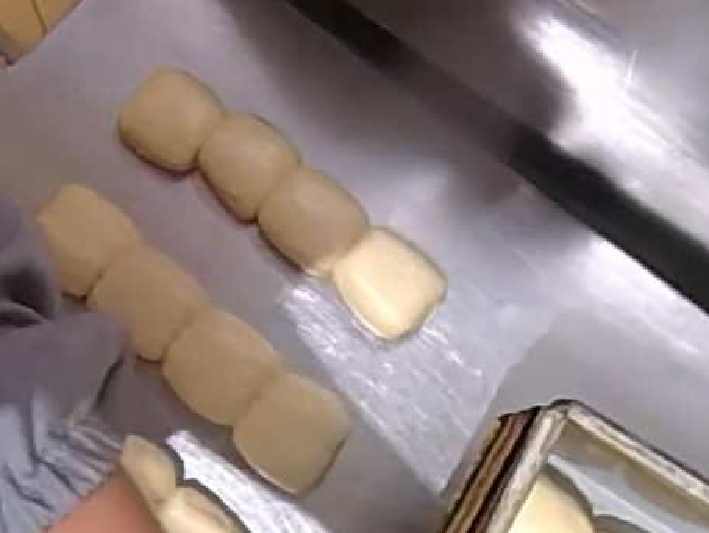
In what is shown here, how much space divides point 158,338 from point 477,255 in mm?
191

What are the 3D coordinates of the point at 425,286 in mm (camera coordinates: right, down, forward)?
(38, 11, 531)

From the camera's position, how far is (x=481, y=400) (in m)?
0.537

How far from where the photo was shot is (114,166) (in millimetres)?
547

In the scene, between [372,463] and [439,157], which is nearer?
[372,463]

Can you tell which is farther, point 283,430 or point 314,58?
point 314,58

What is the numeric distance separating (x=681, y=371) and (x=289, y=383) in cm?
22.4

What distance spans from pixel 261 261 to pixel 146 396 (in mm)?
99

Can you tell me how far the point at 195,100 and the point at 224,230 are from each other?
3.04 inches

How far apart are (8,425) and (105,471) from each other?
0.113 feet

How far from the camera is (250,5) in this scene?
1.914 ft

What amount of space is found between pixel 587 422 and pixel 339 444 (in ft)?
0.592

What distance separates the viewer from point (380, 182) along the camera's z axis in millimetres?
577

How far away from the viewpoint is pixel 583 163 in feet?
1.865

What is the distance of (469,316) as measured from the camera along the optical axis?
557 millimetres

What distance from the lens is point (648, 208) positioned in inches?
21.90

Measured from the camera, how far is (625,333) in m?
0.558

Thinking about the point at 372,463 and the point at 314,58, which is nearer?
the point at 372,463

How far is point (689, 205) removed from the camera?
1.767 feet

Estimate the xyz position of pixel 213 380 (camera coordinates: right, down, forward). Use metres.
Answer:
(-0.076, 0.061, 0.512)

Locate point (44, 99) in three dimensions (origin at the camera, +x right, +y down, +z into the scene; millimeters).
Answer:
(-185, -100, 554)
